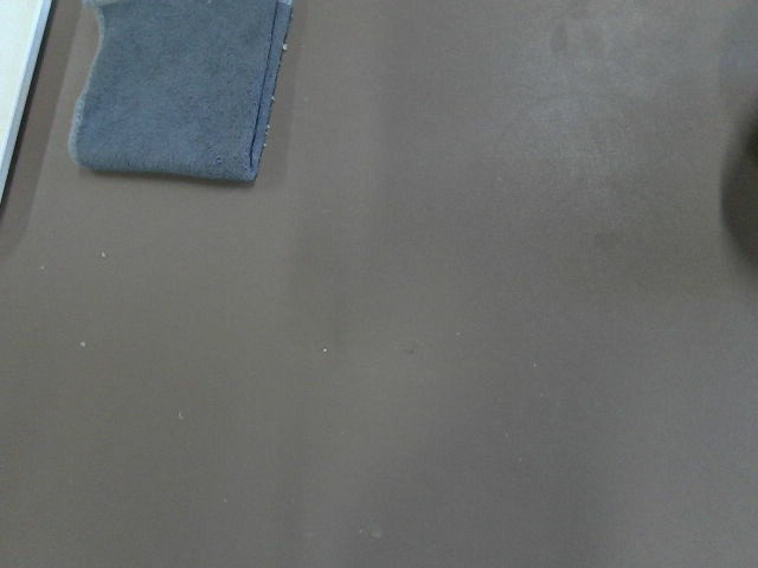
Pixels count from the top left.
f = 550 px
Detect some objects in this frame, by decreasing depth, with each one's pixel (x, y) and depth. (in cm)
- white board: [23, 23], 37.3 cm
- blue folded cloth: [173, 86], 33.7 cm

